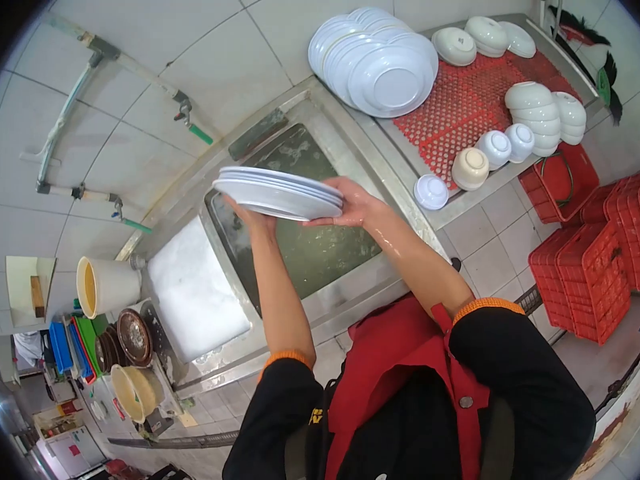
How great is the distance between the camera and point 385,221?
15.99 inches

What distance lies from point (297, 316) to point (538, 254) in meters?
1.493

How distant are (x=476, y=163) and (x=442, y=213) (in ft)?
0.509

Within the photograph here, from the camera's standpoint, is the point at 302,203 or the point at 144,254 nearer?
the point at 302,203

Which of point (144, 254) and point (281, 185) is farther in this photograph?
point (144, 254)

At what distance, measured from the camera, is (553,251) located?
87.4 centimetres

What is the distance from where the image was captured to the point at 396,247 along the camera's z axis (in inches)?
15.60

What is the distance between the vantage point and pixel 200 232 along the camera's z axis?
0.810m

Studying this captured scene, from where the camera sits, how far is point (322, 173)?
71.9 cm

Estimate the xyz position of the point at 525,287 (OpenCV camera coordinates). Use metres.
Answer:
(1.290, 0.287, 1.131)

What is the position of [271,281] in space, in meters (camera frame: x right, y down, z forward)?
(-0.088, 0.075, 0.439)

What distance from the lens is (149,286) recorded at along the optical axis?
831 mm

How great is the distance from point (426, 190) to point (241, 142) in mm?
543

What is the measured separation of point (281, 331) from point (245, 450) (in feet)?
0.742

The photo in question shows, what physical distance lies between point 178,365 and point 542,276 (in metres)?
1.960

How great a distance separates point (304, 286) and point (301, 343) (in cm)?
27.7

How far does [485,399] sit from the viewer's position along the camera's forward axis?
0.510 feet

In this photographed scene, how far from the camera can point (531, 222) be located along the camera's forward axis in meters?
1.158

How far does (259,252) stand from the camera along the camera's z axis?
457mm

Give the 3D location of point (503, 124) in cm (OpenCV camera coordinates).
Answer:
(55.5, -36.7, 53.7)

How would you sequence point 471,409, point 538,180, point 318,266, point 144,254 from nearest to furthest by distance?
1. point 471,409
2. point 318,266
3. point 144,254
4. point 538,180

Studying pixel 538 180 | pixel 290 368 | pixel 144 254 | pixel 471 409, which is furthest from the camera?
pixel 538 180

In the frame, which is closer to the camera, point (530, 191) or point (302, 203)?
point (302, 203)
